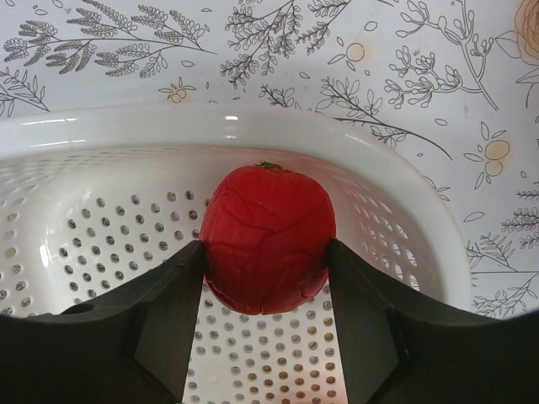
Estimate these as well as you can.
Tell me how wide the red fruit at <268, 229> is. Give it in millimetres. 53 millimetres.
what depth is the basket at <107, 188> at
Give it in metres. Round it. 0.19 metres.
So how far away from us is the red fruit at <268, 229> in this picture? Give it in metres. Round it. 0.13 metres.
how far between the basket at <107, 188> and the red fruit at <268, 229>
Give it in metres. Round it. 0.11 metres.
